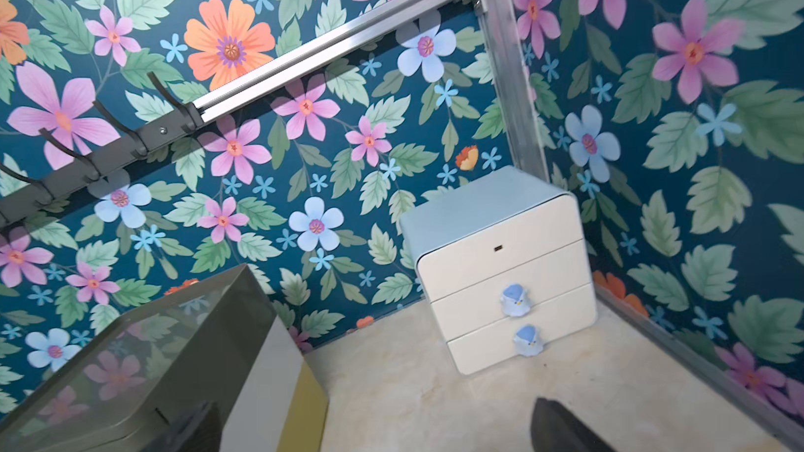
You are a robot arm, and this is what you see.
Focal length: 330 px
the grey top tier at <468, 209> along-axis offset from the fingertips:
0.302 metres
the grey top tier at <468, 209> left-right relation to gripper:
Right
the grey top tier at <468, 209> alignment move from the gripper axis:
Right by 0.117 metres and down by 0.068 metres
